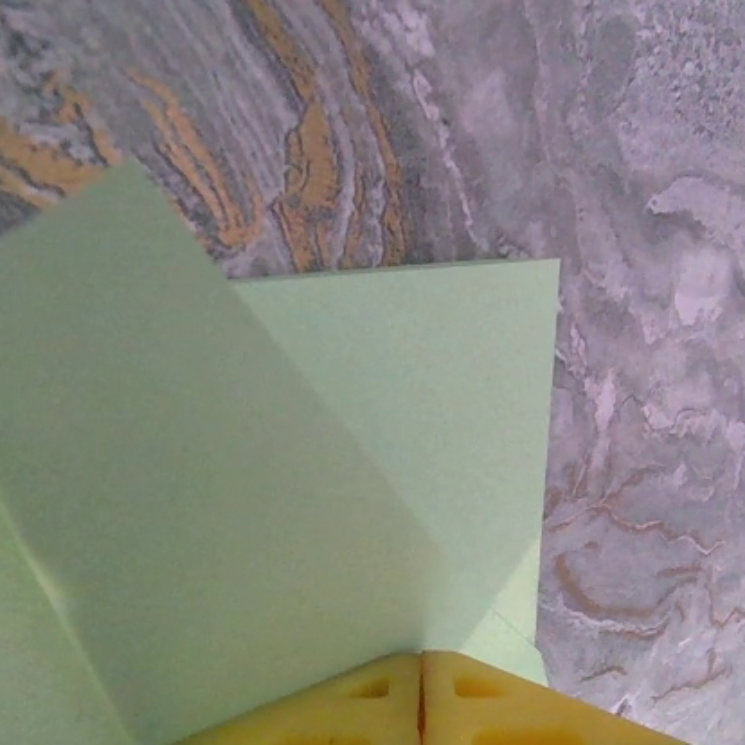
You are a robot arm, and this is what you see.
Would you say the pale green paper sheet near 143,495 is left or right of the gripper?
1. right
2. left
2. left
